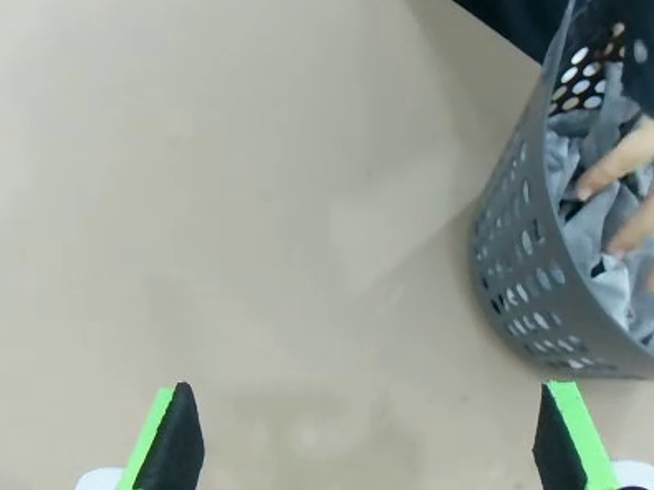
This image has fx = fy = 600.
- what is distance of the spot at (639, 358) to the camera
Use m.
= 0.277
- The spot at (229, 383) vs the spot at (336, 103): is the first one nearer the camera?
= Yep.
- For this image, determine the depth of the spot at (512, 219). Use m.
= 0.334
